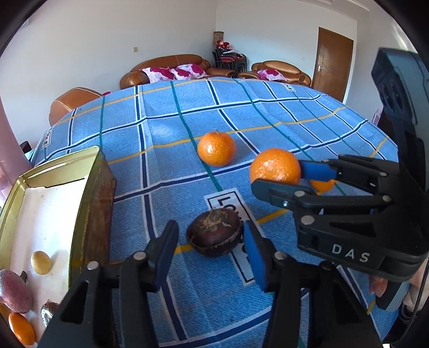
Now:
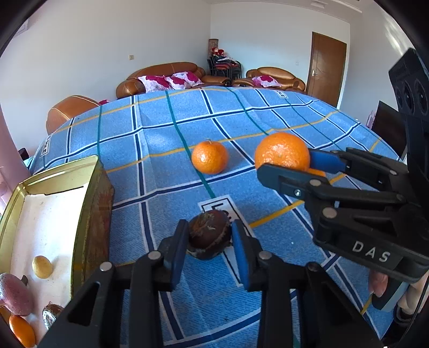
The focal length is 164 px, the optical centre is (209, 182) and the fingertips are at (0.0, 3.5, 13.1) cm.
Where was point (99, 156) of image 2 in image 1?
[101, 147]
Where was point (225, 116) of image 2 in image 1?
[231, 107]
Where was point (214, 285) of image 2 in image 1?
[220, 284]
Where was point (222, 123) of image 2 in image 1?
[229, 114]
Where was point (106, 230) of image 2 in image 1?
[107, 224]
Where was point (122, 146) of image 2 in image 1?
[125, 137]
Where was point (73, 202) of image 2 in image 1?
[73, 194]
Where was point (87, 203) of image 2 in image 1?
[86, 195]
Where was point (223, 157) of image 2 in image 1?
[230, 148]
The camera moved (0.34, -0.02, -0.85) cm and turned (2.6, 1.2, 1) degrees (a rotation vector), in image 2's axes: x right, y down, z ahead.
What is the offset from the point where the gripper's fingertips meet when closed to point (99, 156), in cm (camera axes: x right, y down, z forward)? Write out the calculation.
In image 1: (101, 147)
Lens distortion: too large to triangulate
Estimated depth ≈ 23.9 cm
Right of the camera ≈ -19.3 cm
Down from the camera ≈ -4.7 cm
Offset = (right, down, depth) − fingertips = (-19.3, -4.7, 23.9) − (0.0, 3.5, 13.1) = (-19.3, -8.2, 10.8) cm
Between the fingers? no
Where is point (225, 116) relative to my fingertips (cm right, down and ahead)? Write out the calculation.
In image 1: (231, 107)
Lens distortion: small
With the camera's turn undone = (231, 107) rotated by (-2.6, -1.2, -1) degrees = (226, 116)
Disparity in x = 226 − 225 = 1 px, too small to triangulate
Estimated depth ≈ 31.7 cm
Right of the camera ≈ 3.3 cm
Down from the camera ≈ -13.7 cm
Offset = (right, down, depth) − fingertips = (3.3, -13.7, 31.7) − (0.0, 3.5, 13.1) = (3.3, -17.2, 18.6) cm
Between the fingers? no
